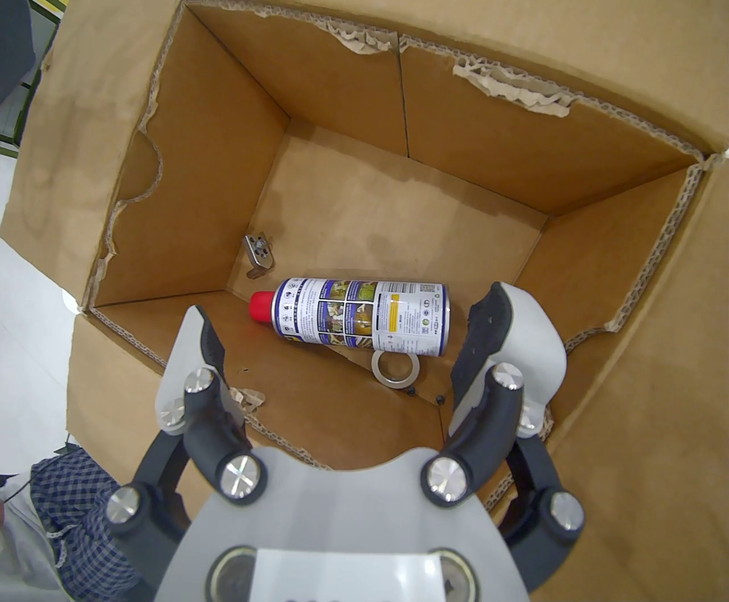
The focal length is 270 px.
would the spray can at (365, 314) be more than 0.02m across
yep
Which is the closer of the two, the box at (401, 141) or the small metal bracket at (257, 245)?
box
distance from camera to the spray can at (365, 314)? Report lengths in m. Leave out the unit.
0.230
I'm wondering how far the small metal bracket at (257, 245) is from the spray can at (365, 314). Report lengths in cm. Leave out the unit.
15.1
